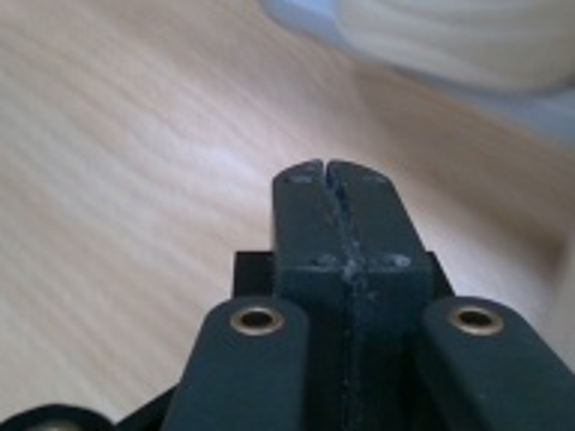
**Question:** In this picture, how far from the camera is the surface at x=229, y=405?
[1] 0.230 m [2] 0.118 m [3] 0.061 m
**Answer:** 3

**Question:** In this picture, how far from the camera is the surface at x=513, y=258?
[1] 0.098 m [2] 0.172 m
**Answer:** 2

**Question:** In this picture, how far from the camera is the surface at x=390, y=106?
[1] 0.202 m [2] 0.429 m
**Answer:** 1

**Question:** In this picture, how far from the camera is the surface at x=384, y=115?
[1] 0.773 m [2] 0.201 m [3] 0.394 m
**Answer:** 2

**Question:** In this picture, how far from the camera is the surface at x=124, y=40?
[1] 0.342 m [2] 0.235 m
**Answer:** 2

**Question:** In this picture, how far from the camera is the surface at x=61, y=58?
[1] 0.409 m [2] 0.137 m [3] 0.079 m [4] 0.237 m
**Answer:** 4

